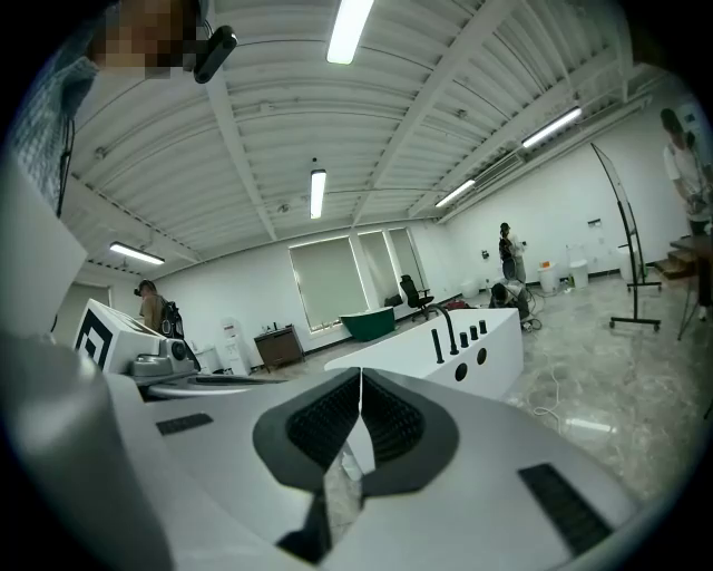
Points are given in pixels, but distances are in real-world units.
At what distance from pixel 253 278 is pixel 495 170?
19.821ft

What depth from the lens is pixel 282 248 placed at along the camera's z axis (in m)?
3.835

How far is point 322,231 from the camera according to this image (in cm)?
393.4

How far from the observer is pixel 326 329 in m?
3.910

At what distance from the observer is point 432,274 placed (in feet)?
16.135

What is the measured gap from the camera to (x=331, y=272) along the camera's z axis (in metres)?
4.198

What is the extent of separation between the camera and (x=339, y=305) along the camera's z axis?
4.170 m

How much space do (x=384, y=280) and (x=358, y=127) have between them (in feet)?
11.787

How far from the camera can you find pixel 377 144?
197.7cm

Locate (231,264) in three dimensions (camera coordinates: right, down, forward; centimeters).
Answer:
(-301.3, -45.0, 340.5)

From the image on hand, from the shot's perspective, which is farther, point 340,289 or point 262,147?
point 340,289

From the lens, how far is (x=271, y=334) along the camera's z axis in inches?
121.12

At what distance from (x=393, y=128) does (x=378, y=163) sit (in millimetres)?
678

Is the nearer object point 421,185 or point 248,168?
point 248,168

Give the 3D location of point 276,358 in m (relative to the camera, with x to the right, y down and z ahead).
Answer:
(-1.665, 1.523, 3.061)

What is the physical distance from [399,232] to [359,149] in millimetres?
3209

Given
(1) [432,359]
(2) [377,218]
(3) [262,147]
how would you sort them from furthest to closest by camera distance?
(2) [377,218] > (3) [262,147] > (1) [432,359]
